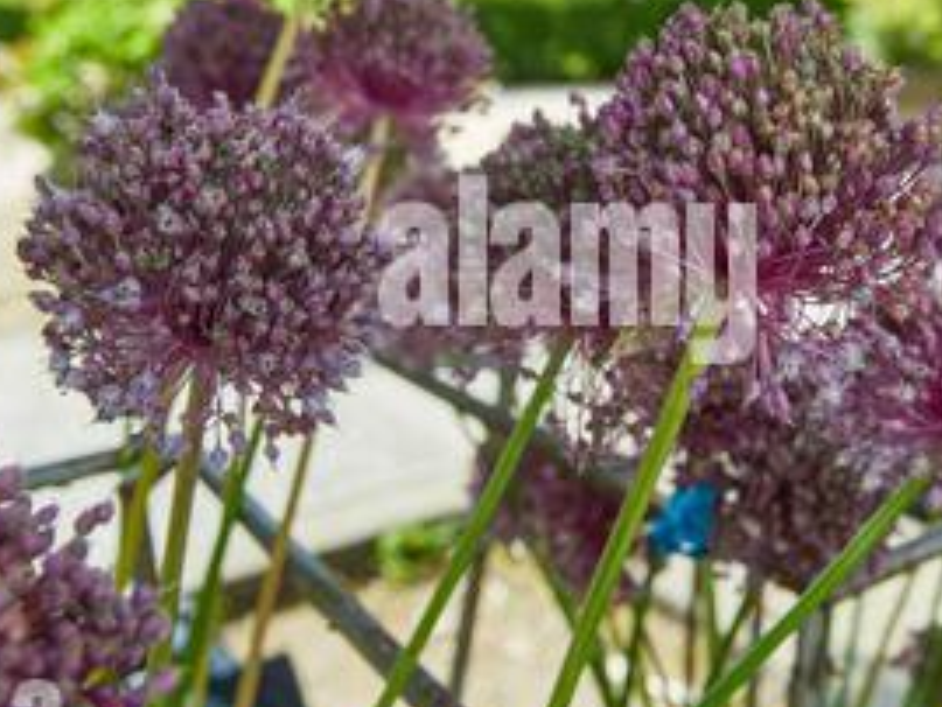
<question>How far from the green flower stem at pixel (x=618, y=554) is the cluster of purple buds at pixel (x=779, y=155) in meters?</question>
<answer>They're about 0.105 meters apart.</answer>
<question>How far from the allium florets at pixel (x=204, y=264) is the spot at (x=365, y=99) in meters?</question>
<answer>They're about 0.170 meters apart.</answer>
<question>How far from the spot at (x=838, y=505) is the spot at (x=852, y=421) in meters?</question>
<answer>They're about 0.071 meters apart.</answer>
<question>Can you see whether the allium florets at pixel (x=204, y=264) or the spot at (x=838, y=505) is farther from the camera?</question>
<answer>The spot at (x=838, y=505) is deeper.</answer>
<question>If I'm looking through this camera, how far away is the cluster of purple buds at pixel (x=779, y=155) in meters?</question>
<answer>It's about 0.537 meters away.</answer>
